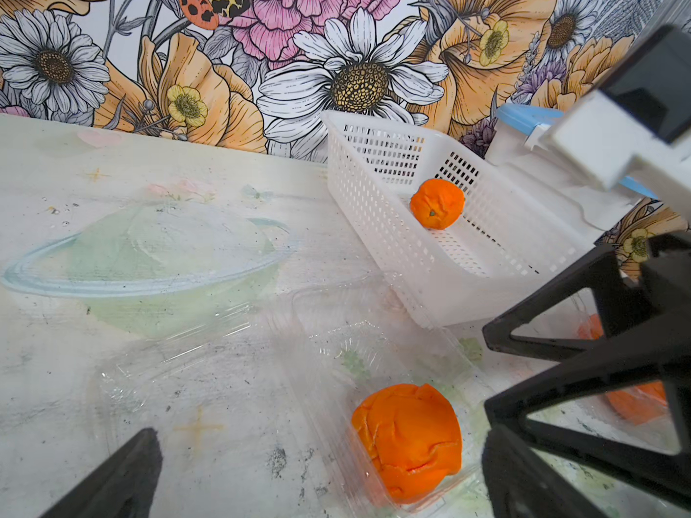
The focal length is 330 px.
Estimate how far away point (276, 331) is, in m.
0.292
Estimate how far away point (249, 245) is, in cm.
36.3
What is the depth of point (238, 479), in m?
0.205
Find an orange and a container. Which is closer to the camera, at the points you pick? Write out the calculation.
Orange: at (406, 424), depth: about 20.5 cm
Container: at (514, 245), depth: about 49.0 cm
Comparison: 20.5 < 49.0
Closer: orange
